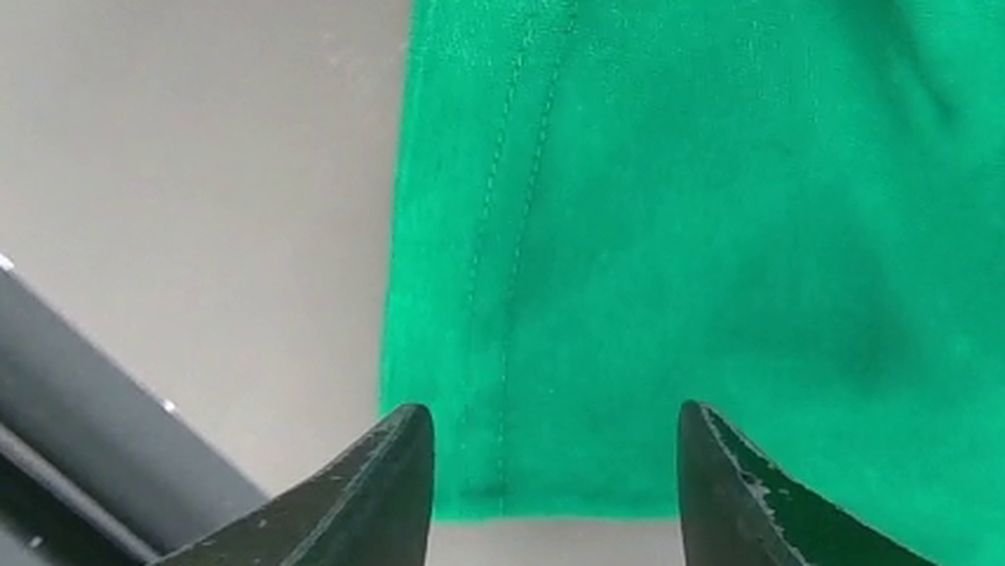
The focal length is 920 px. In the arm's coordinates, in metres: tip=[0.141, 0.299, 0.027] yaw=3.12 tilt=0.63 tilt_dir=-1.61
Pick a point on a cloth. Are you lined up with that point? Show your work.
Cloth: pixel (867, 81)
Going straight down, the gripper lands at: (555, 390)
Error right in the image: about 0.050 m
Error up in the image: about 0.055 m
Image right, in the arm's axes = (cos(yaw), sin(yaw)) = (cos(3.12), sin(3.12)) = (-1.000, 0.022)
Image up, in the arm's axes = (-sin(yaw), cos(yaw)) = (-0.022, -1.000)
Move = error right * image right + error up * image up = 0.050 * (-1.000, 0.022) + 0.055 * (-0.022, -1.000) = (-0.051, -0.054) m
Goal = tip + move = (0.141, 0.299) + (-0.051, -0.054) = (0.090, 0.245) m
Length of the move = sqrt((-0.051)^2 + (-0.054)^2) = 0.074 m
Lined up (within 0.02 m)? 0.074 >= 0.02, so no
